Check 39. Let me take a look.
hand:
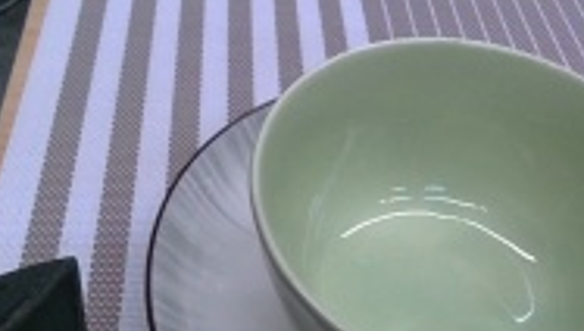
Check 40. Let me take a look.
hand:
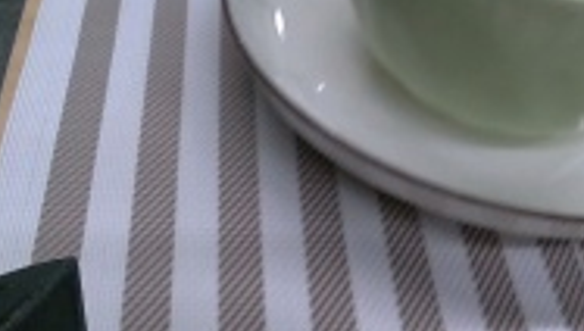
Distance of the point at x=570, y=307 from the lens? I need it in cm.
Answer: Approximately 17.4 cm.
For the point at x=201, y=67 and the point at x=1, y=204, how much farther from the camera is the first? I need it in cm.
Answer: The gap is 4.8 cm.
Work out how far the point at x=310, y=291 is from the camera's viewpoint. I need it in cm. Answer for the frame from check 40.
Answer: The depth is 17.1 cm.
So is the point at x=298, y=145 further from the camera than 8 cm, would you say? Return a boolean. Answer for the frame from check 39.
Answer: True
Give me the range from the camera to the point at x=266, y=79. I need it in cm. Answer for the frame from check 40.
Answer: Roughly 17.9 cm from the viewpoint.
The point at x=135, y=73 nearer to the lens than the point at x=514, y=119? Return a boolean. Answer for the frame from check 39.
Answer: False
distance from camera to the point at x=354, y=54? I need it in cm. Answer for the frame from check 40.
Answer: I'd estimate 23.3 cm.
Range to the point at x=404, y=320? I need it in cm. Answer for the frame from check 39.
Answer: Roughly 21.9 cm from the viewpoint.
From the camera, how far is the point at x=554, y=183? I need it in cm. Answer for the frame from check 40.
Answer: Roughly 19.9 cm from the viewpoint.
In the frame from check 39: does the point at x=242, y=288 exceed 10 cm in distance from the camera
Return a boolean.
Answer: True
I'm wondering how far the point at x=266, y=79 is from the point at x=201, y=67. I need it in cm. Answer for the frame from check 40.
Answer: Looks like 5.8 cm.
